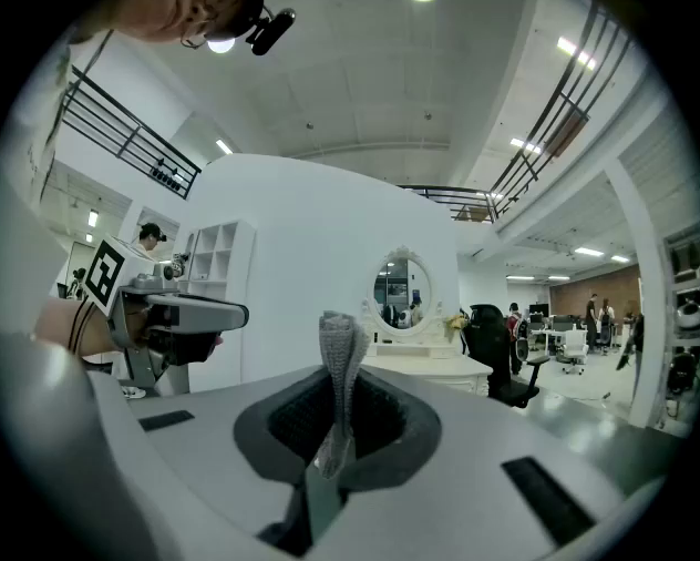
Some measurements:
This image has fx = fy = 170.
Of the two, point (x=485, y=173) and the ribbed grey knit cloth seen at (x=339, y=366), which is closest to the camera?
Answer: ribbed grey knit cloth seen at (x=339, y=366)
